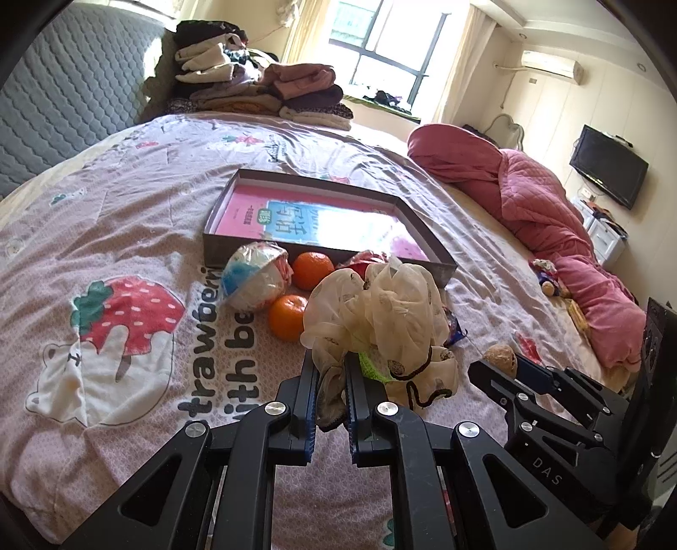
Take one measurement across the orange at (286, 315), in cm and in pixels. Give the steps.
Real size ≈ 3.4 cm
Opposite edges: (283, 340), (289, 295)
Size in the image = sqrt((289 - 283)^2 + (340 - 295)^2) = 45 px
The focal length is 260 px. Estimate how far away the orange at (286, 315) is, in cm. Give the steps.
Distance from the camera = focal length * real size / size in the image = 260 * 3.4 / 45 = 19.6 cm
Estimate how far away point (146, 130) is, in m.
0.525
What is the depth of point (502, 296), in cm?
36.3
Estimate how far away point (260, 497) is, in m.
0.042
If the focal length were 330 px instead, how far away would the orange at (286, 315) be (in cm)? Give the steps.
Distance from the camera = focal length * real size / size in the image = 330 * 3.4 / 45 = 24.9 cm
